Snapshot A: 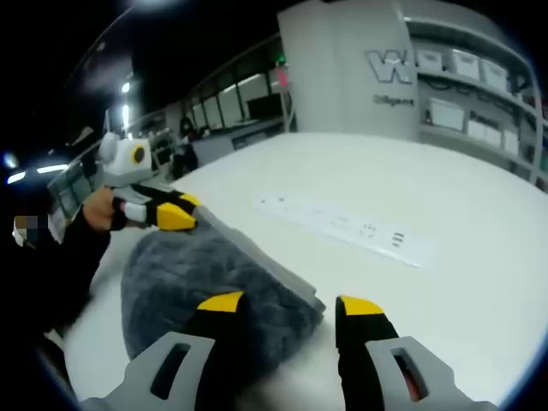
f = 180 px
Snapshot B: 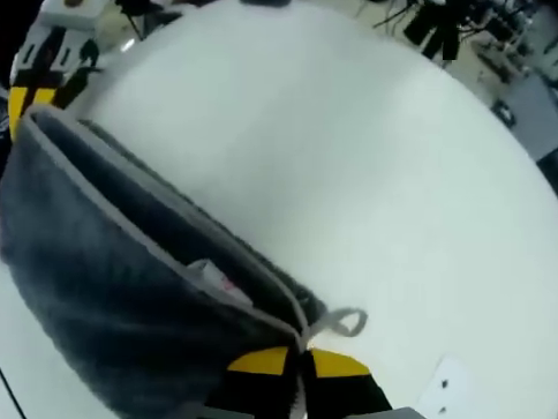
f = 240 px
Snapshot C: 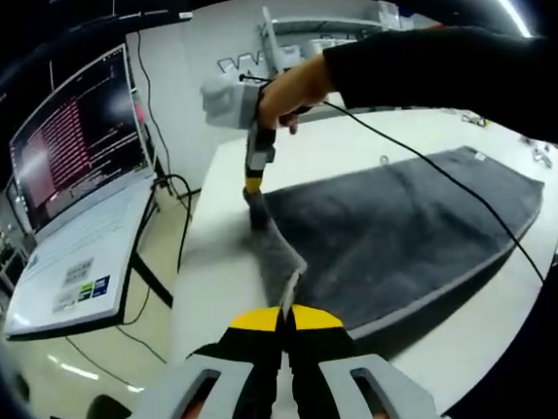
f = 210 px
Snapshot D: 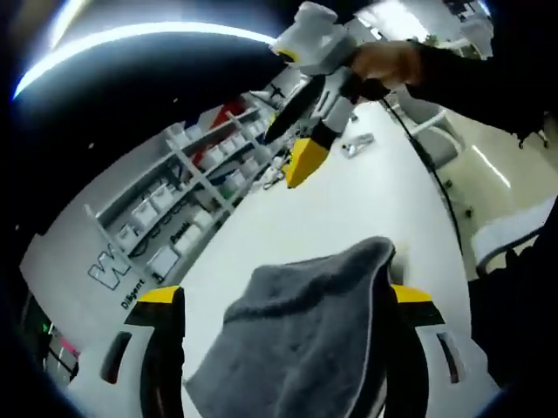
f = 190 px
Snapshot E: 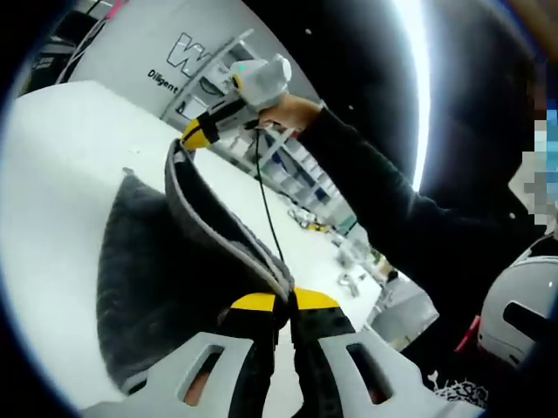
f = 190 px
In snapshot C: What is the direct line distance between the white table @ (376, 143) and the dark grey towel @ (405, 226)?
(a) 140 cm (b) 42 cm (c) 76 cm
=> b
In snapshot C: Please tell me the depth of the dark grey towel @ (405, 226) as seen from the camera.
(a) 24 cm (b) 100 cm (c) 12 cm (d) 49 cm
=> a
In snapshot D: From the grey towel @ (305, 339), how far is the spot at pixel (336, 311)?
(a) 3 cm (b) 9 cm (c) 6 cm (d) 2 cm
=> c
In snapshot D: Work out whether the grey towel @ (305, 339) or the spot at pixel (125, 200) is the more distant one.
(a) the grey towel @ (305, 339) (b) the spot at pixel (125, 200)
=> b
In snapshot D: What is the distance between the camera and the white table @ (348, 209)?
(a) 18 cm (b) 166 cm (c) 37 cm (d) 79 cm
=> c
